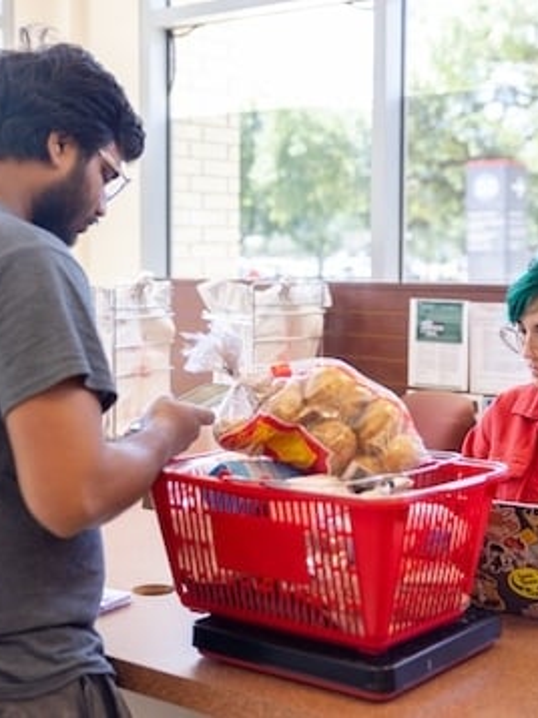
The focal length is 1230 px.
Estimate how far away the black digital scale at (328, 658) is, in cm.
147.9
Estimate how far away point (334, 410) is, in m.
1.536
